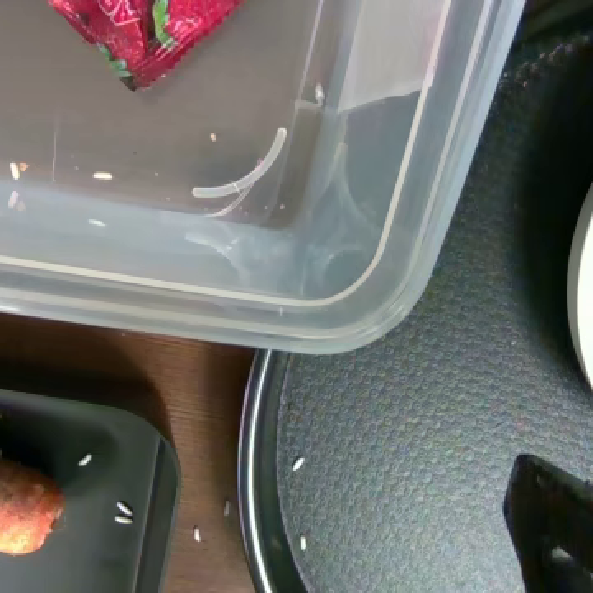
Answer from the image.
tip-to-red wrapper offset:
Left: 3 centimeters; up: 7 centimeters; forward: 11 centimeters.
